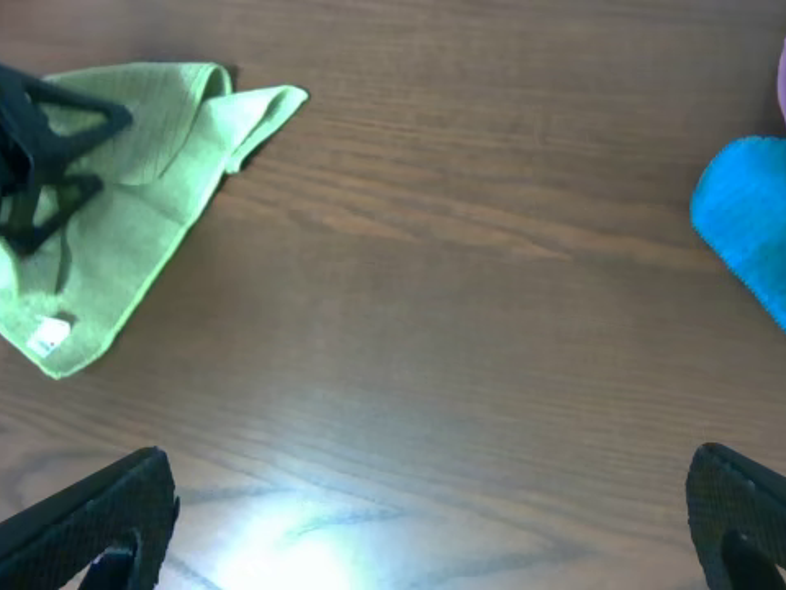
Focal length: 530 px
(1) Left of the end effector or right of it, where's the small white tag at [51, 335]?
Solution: left
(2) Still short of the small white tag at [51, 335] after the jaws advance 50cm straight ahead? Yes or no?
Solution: No
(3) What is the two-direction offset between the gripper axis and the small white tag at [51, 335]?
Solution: Left 28.5cm, down 12.5cm
